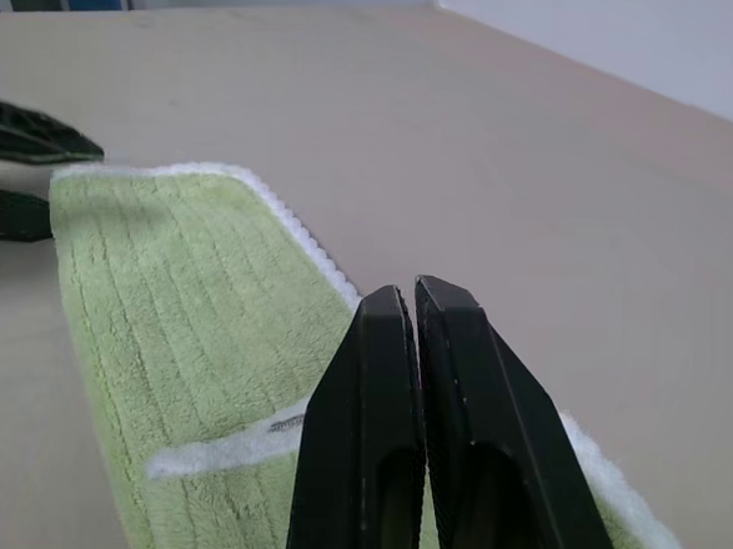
Query: Say the depth of pixel 452,310.
a. 76mm
b. 113mm
c. 34mm
d. 51mm
Result: a. 76mm
Query: How far back from pixel 486,373 is pixel 266,477 along the optical axis?
a. 96mm
b. 189mm
Result: a. 96mm
Query: I'm wondering how far pixel 486,373 is from pixel 171,253.
a. 99mm
b. 21mm
c. 216mm
d. 46mm
Result: c. 216mm
Query: Please tell me the depth of pixel 239,424 as seen from the camera.
a. 82mm
b. 178mm
Result: b. 178mm
Query: Looking at this photo, is pixel 166,326 or pixel 171,253 farther from where the picture was taken?
a. pixel 171,253
b. pixel 166,326
Result: a. pixel 171,253
